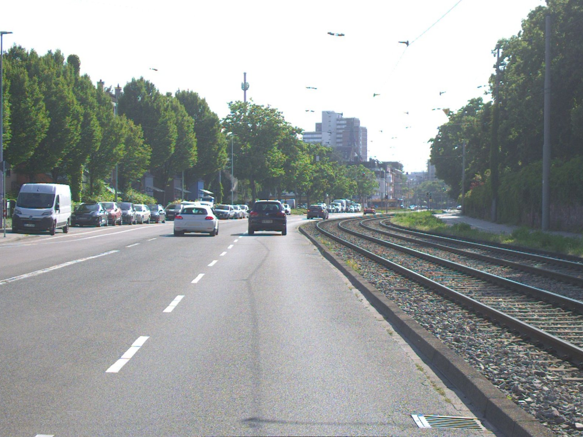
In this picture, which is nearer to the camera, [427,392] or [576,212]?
[427,392]

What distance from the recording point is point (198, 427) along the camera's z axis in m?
8.39

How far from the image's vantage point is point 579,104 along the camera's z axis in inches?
2491

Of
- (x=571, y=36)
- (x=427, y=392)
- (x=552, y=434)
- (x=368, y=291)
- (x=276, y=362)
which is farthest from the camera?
(x=571, y=36)

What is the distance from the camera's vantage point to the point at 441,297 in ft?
68.6

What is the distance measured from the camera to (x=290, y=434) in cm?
828

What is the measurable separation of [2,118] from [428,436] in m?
60.8

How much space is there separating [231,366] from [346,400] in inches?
78.8

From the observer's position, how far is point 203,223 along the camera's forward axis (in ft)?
175

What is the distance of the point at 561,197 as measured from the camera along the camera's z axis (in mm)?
58881

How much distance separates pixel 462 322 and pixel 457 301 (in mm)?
3780

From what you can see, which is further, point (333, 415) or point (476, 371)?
point (476, 371)

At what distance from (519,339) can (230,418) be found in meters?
6.22

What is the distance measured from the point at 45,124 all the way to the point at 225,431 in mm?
63929

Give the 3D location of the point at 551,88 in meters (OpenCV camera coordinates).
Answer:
(13.43, -6.66, 64.29)

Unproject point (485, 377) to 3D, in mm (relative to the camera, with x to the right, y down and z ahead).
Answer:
(1604, 1305, 10337)

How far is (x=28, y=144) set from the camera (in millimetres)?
69809

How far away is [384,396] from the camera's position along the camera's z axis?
10.2 m

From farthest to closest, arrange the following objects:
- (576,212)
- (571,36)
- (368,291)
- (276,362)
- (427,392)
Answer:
(571,36) → (576,212) → (368,291) → (276,362) → (427,392)

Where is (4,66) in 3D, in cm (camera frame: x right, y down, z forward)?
(-1497, -788, 6518)

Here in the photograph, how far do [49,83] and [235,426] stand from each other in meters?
64.4

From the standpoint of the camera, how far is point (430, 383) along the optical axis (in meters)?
10.9

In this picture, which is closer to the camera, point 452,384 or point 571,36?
point 452,384
